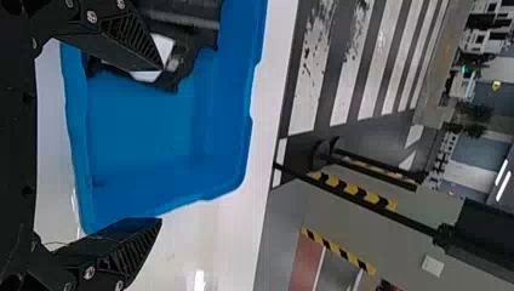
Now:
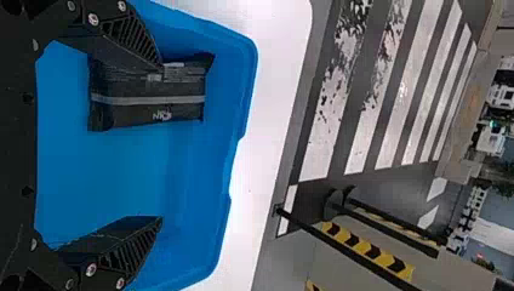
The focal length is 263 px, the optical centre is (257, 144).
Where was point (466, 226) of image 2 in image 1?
[439, 168]
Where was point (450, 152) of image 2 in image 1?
[426, 99]
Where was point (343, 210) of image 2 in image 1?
[331, 159]
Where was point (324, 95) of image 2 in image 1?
[306, 47]
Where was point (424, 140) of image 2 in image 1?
[402, 89]
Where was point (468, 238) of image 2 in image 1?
[441, 179]
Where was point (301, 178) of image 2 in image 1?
[290, 132]
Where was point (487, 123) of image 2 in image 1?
[460, 68]
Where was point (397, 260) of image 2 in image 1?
[381, 198]
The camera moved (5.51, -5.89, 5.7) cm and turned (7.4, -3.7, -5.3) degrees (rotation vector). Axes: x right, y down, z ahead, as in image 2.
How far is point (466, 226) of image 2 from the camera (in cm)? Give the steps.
Match in image 1: (439, 168)
Lens distortion: small
Corrected for the turn = (439, 168) rotated by (-7.4, 3.7, 5.3) degrees = (466, 224)
Shift in y = 224 − 226 = -2 px, too small to triangulate
Depth ≈ 918.8 cm
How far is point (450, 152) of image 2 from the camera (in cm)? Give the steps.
Match in image 1: (426, 99)
Lens distortion: small
Corrected for the turn = (426, 99) rotated by (-7.4, 3.7, 5.3) degrees = (451, 149)
Shift in y = 149 − 152 = -3 px, too small to triangulate
Depth ≈ 565.8 cm
